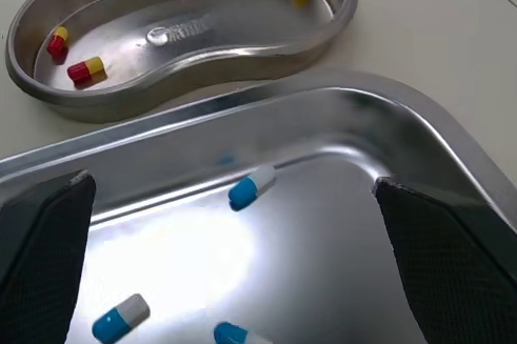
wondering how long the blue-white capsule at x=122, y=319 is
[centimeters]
2.1 cm
